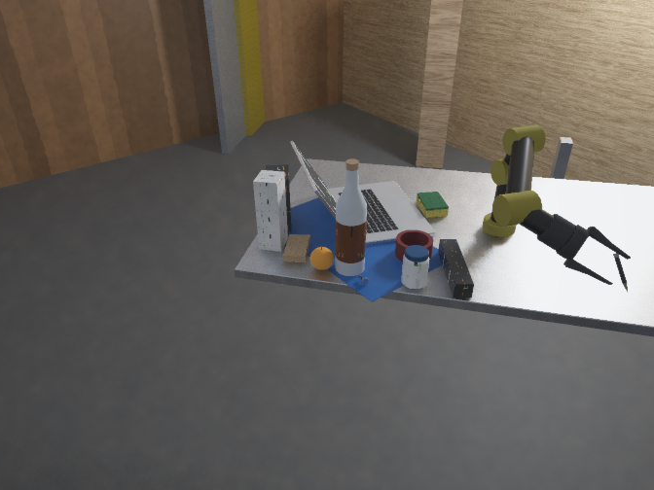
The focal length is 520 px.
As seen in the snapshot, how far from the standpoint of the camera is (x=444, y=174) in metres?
1.853

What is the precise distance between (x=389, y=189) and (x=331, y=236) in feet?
1.102

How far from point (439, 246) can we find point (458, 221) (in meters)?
0.197

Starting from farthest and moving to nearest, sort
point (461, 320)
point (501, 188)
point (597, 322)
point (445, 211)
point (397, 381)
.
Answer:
point (461, 320)
point (397, 381)
point (445, 211)
point (501, 188)
point (597, 322)

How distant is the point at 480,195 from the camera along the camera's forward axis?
5.632ft

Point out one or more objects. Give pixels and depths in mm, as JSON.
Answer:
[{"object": "sponge", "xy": [432, 204], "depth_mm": 1602}, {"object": "box", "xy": [455, 268], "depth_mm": 1304}, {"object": "bottle", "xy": [350, 225], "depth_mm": 1266}]

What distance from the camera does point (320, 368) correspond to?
2.292 meters

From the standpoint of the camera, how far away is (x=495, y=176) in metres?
1.442

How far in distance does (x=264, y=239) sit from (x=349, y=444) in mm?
968

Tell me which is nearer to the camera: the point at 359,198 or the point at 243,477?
the point at 359,198

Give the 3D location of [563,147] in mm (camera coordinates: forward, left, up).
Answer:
(2623, -1148, 477)

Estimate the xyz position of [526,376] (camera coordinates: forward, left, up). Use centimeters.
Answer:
(226.2, -84.2, -55.6)

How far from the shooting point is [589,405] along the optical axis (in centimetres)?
213.5

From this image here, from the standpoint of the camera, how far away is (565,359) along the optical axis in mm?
2349

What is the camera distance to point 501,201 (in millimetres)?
1142

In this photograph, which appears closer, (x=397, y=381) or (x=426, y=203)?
(x=426, y=203)

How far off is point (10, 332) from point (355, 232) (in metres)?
2.068

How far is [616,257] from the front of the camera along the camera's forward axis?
1.129 meters
